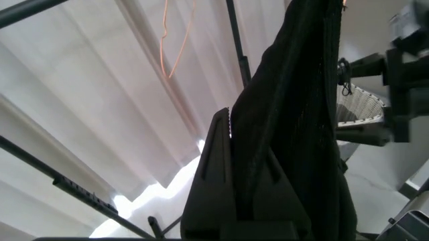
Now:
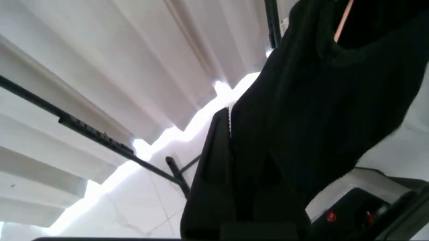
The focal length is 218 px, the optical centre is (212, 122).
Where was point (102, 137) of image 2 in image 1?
[91, 198]
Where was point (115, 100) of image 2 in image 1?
[102, 158]
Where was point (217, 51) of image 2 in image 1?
[201, 114]
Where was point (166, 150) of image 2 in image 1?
[148, 208]
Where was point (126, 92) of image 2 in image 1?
[114, 151]
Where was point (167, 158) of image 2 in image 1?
[149, 218]
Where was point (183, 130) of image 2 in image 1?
[166, 187]
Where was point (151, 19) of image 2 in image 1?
[144, 87]
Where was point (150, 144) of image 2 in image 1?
[131, 200]
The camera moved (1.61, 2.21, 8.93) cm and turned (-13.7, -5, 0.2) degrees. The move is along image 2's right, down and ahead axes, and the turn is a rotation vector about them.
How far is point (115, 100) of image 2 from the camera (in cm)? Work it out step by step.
Match in image 1: (102, 158)
Lens distortion: small
With the camera's turn undone = (102, 158) rotated by (13.7, 5, -0.2) degrees = (126, 105)
Shift in x = 126 − 115 = 11 px
Pixels from centre = 126 − 212 = -86 px
Depth = (focal length × move right − pixels from centre × move ahead) / shift = (218 × 1.61 − (-86) × 8.93) / 11 = (350.98 − (-767.98)) / 11 = 1118.96 / 11 = 101.7 cm
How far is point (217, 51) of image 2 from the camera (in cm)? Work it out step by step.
Match in image 1: (201, 114)
Lens distortion: small
With the camera's turn undone = (201, 114) rotated by (13.7, 5, -0.2) degrees = (220, 60)
Shift in y = 60 − 51 = 9 px, too small to triangulate
Depth by eye ≈ 109.9 cm
